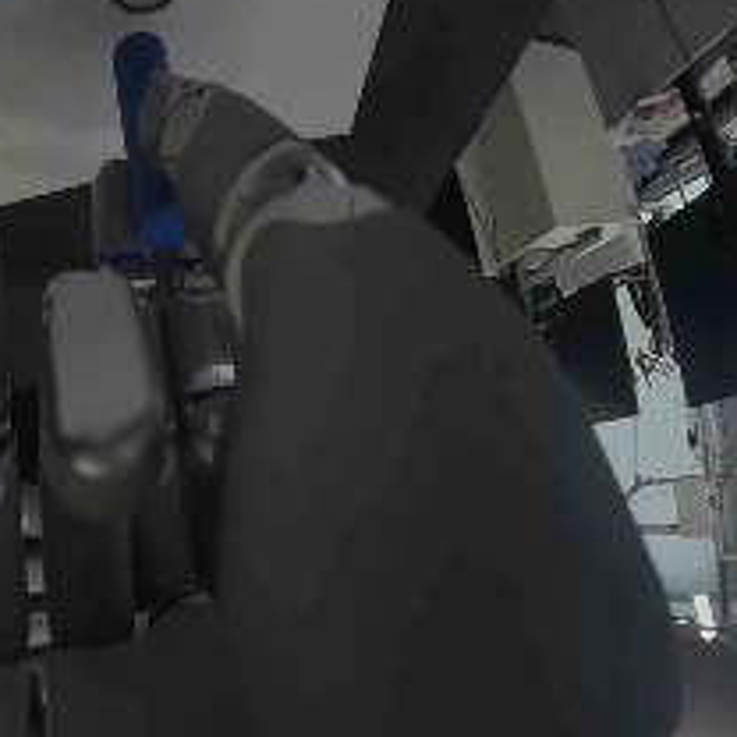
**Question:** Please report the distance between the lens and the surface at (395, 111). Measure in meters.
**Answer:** roughly 0.227 m

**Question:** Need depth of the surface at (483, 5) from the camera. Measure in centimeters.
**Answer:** roughly 17.1 cm

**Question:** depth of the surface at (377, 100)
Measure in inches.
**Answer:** roughly 8.4 in

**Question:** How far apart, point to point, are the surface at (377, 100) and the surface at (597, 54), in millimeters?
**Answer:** roughly 946 mm

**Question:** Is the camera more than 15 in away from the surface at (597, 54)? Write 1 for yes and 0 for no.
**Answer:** 1

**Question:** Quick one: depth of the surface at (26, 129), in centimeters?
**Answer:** roughly 13.8 cm

